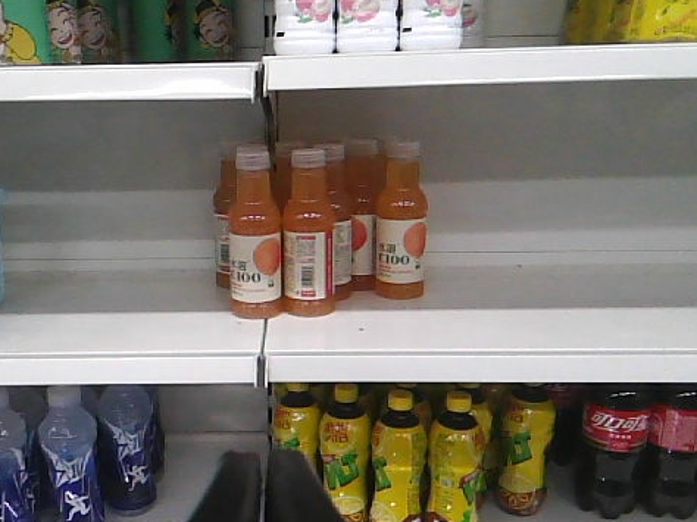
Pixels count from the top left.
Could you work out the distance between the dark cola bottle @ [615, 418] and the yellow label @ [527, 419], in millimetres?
I'd say 107 millimetres.
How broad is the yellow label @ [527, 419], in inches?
Approximately 2.1 inches.
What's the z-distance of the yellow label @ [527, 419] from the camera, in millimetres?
Looks like 936 millimetres.
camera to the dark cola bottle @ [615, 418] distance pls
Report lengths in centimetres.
About 92.6 centimetres from the camera.
